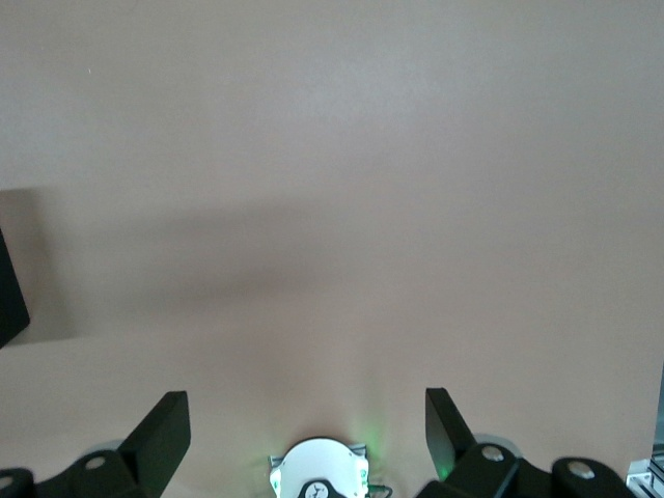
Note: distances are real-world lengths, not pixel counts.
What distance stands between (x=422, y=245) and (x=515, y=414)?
391 millimetres

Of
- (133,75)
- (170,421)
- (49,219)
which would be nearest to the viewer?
(170,421)

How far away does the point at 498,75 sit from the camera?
59.2 centimetres

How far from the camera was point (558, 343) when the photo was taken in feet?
2.369

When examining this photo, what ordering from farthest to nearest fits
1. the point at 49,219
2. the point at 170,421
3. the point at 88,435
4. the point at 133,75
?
the point at 88,435 → the point at 49,219 → the point at 133,75 → the point at 170,421

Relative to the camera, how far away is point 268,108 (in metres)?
0.586

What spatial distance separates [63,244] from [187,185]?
0.218 meters

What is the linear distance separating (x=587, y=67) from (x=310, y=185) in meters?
0.452

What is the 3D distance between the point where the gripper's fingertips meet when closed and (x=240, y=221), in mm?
495

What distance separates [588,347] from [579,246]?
0.649 ft

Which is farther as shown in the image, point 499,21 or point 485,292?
point 485,292

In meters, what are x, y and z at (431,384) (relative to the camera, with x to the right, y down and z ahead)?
(0.175, 0.244, 0.729)

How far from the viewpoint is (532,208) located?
65.1cm

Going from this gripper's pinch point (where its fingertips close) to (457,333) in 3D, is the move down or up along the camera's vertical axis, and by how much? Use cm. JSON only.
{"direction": "down", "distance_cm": 8.6}

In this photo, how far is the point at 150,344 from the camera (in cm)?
67.5

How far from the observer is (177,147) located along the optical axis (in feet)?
1.947

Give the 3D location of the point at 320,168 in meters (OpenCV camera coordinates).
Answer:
(-0.022, -0.125, 0.614)

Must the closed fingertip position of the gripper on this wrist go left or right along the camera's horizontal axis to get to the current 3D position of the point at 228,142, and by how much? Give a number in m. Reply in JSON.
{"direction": "left", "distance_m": 0.147}

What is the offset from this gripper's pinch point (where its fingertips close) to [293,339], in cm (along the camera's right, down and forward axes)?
(-6.0, 9.3, 52.4)

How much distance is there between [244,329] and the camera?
26.69 inches

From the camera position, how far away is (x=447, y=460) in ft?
0.393

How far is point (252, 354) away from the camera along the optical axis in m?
0.691

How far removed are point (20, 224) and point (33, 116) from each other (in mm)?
165

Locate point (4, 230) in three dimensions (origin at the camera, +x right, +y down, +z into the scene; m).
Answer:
(-0.506, -0.030, 0.610)

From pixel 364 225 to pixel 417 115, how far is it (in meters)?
0.185

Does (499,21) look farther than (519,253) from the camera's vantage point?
No

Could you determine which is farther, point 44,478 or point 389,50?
point 44,478
